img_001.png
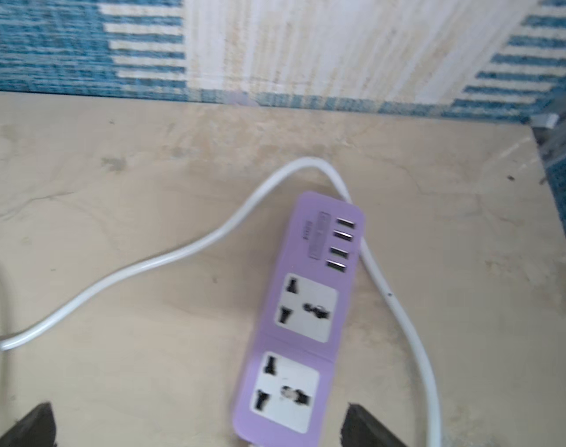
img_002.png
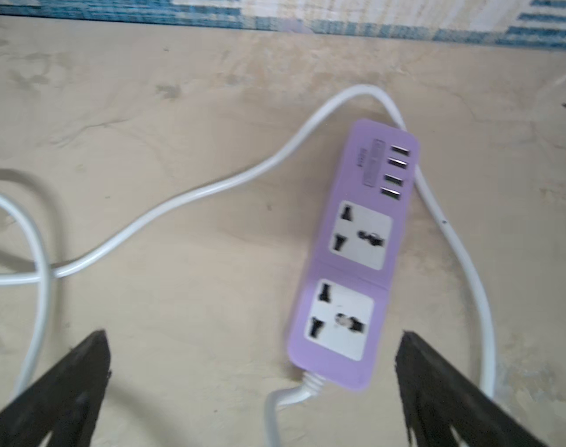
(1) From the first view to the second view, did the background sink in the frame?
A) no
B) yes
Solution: A
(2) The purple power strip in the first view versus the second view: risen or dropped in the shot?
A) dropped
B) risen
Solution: A
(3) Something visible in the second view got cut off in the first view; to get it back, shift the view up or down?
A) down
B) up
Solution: A
